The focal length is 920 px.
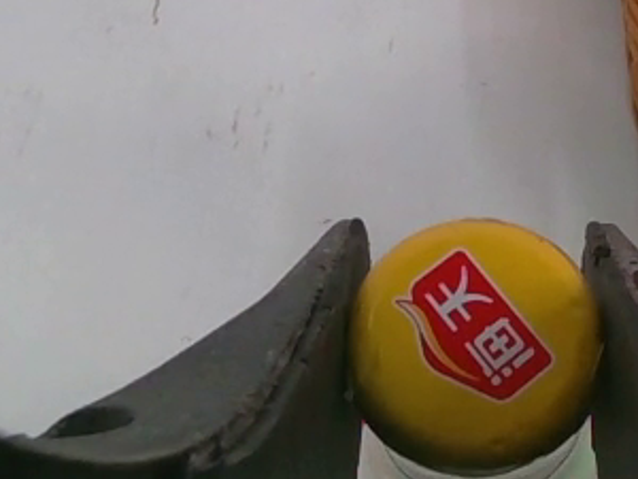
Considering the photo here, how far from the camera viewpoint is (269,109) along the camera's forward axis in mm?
353

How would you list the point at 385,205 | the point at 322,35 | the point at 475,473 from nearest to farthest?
1. the point at 475,473
2. the point at 385,205
3. the point at 322,35

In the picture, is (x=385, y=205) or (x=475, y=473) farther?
(x=385, y=205)

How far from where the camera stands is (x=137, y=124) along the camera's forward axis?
361 mm

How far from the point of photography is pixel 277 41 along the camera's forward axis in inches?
14.36

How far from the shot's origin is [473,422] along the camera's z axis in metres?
0.112

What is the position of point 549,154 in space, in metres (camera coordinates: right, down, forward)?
(0.085, -0.031, 0.325)

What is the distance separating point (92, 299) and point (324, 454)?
24.9 cm

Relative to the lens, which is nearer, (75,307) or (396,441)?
(396,441)

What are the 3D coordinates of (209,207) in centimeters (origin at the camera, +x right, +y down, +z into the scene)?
(-3.8, -1.2, 34.2)

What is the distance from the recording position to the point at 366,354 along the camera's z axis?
0.117m

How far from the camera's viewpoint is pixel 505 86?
33.9 cm

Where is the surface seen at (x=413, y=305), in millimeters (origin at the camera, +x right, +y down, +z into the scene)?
(12, 8, 117)

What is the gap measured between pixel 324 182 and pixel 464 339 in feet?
0.745

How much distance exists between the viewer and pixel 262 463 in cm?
7.4

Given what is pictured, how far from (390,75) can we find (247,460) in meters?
0.293

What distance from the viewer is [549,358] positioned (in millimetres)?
111

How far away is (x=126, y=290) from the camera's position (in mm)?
336

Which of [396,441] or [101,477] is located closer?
[101,477]

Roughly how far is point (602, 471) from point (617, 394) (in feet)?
0.067

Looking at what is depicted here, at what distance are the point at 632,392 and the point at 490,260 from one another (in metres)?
0.028

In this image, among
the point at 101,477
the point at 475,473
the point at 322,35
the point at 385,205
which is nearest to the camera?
the point at 101,477
